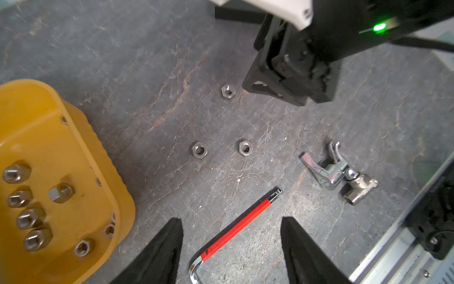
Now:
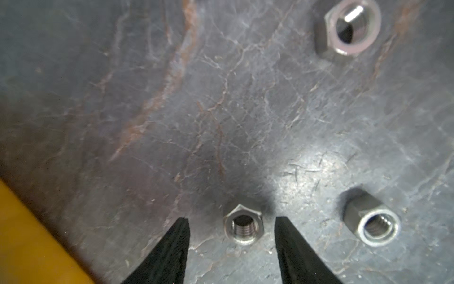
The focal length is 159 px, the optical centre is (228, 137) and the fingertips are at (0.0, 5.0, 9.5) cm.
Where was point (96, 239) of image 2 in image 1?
[132, 168]
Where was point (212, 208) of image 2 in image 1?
[188, 150]
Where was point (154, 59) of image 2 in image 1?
[171, 98]
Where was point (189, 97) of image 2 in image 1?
[182, 109]
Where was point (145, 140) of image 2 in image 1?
[164, 123]
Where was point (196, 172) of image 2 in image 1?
[182, 135]
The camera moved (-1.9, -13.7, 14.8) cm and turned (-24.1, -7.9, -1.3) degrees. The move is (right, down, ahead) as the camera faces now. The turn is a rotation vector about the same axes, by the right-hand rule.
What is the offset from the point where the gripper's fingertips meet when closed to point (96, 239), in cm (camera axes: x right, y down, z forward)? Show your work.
Match in image 1: (132, 168)
Lens distortion: small
Corrected for the turn = (132, 168) rotated by (24.1, 7.9, 1.3) degrees = (159, 98)
Parallax in y = 98 - 239 = -141 px
Pixels from centre = 98 - 137 = -39 px
Depth = (focal length · move down - pixels from centre · move ahead) / parallax = (159 · (-13.7) - (-39) · 14.8) / (-141) = (-2178.3 - (-577.2)) / (-141) = -1601.1 / (-141) = 11.4 cm
Right of the camera ≈ -9.6 cm
Down from the camera ≈ 6.9 cm
Offset = (right, down, depth) - fingertips = (-9.6, 6.9, 11.4) - (0.0, 5.0, 9.5) = (-9.6, 1.9, 1.9) cm
Between the fingers? no
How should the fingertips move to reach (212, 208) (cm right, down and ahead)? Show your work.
Match in image 1: (188, 150)
Lens distortion: small
Corrected for the turn = (188, 150) rotated by (24.1, 7.9, 1.3) degrees = (210, 81)
Parallax in y = 81 - 208 = -127 px
Pixels from centre = 81 - 137 = -56 px
Depth = (focal length · move down - pixels from centre · move ahead) / parallax = (159 · (-13.7) - (-56) · 14.8) / (-127) = (-2178.3 - (-828.8)) / (-127) = -1349.5 / (-127) = 10.6 cm
Right of the camera ≈ -1.1 cm
Down from the camera ≈ 4.4 cm
Offset = (right, down, depth) - fingertips = (-1.1, 4.4, 10.6) - (0.0, 5.0, 9.5) = (-1.1, -0.6, 1.1) cm
Between the fingers? maybe
